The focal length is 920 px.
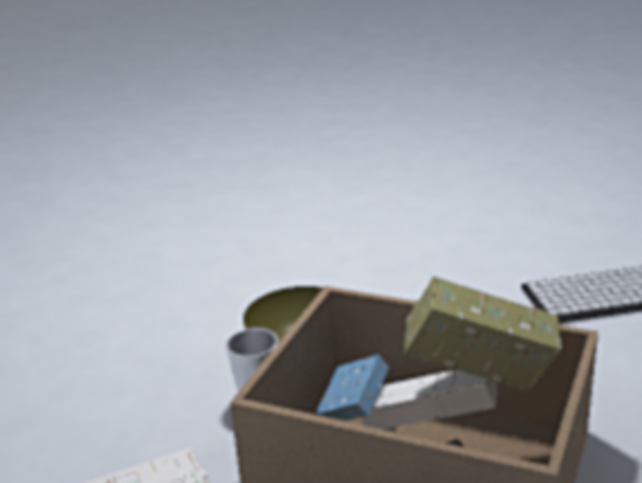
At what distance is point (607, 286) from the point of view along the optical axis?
161.5 cm

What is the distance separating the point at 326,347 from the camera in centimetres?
137.2

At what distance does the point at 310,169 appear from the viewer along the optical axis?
2.208 metres

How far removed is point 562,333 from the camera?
1.226 m

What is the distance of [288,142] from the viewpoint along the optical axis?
2376mm

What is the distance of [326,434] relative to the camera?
1.083 m

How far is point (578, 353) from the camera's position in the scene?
1230 mm

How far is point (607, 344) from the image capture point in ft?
4.855
